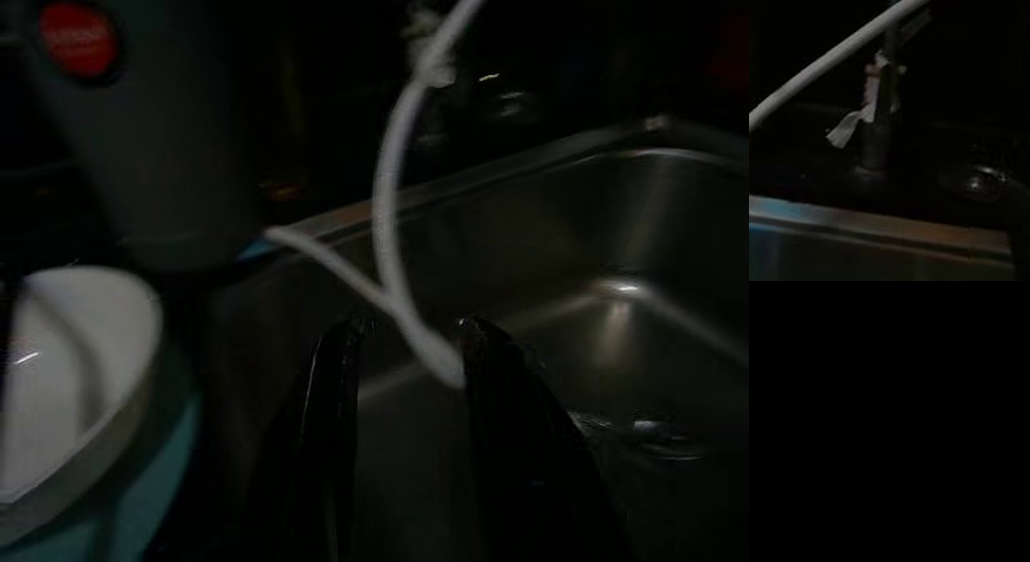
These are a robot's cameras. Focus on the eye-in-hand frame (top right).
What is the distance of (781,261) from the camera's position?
18.58 inches

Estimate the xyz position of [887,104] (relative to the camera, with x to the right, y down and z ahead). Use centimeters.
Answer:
(-0.3, -3.2, 47.4)

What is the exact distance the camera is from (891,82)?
472mm

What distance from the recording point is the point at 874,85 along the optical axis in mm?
485

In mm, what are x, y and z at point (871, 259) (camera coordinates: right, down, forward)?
(-17, 102, 474)

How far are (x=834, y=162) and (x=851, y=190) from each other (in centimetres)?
5.2

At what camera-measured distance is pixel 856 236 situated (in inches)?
18.75

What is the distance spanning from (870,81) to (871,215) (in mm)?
121

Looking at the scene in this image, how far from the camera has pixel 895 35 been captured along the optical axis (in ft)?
1.62

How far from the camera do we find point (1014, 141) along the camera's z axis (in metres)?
0.58

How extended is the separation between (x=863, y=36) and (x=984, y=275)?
228 millimetres

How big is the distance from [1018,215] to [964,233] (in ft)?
1.30

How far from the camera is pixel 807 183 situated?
0.50 meters

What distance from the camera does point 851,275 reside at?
0.47 meters

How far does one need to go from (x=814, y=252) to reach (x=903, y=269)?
0.254 ft

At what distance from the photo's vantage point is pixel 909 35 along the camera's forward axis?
20.53 inches

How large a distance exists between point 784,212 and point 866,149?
96mm

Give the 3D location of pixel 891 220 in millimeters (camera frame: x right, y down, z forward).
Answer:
(0, 71, 492)
